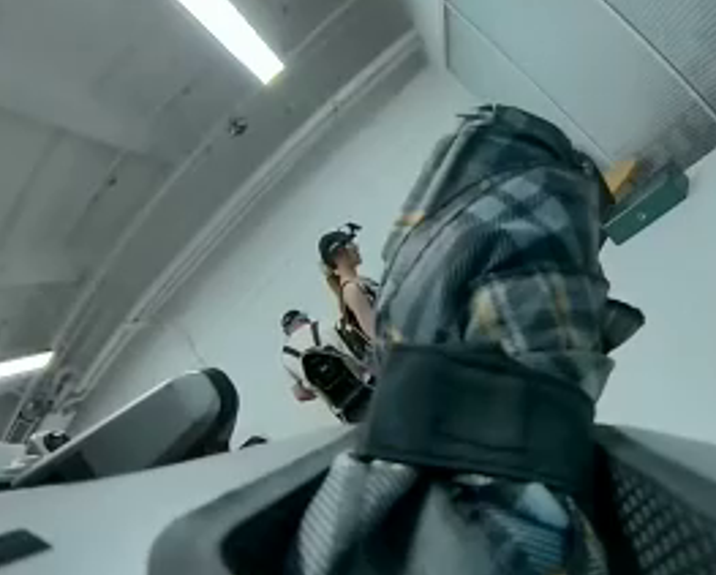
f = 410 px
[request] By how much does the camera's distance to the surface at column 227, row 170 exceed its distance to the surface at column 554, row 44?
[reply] 7.3 ft
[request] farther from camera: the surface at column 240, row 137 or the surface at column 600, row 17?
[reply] The surface at column 240, row 137
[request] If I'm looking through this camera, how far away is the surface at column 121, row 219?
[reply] 13.1 ft
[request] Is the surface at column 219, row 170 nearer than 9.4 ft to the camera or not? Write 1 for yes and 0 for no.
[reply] 0
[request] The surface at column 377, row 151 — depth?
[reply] 11.8 ft
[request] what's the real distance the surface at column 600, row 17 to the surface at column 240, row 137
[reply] 10.4 ft
